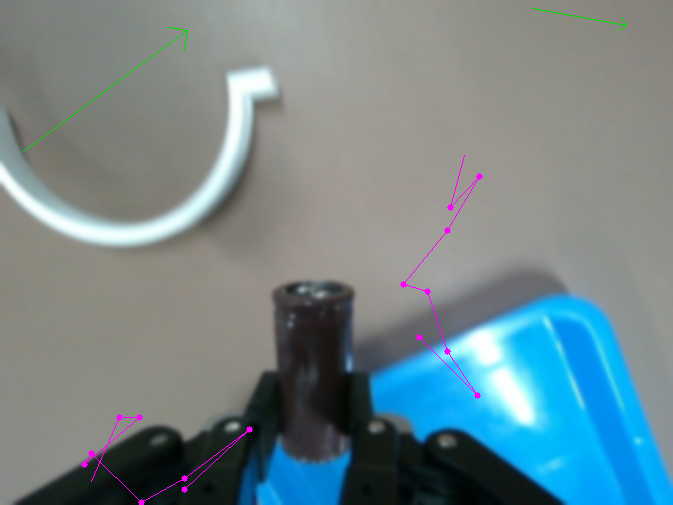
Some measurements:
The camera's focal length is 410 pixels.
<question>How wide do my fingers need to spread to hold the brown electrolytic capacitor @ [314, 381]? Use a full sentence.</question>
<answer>Width-wise, the brown electrolytic capacitor @ [314, 381] comes in at 26mm.</answer>
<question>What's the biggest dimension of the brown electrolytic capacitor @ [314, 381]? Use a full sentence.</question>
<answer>The estimate for the length of the brown electrolytic capacitor @ [314, 381] is 66mm.</answer>
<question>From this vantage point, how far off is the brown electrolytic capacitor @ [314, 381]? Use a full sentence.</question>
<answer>The brown electrolytic capacitor @ [314, 381] has a depth from the camera of 143mm.</answer>
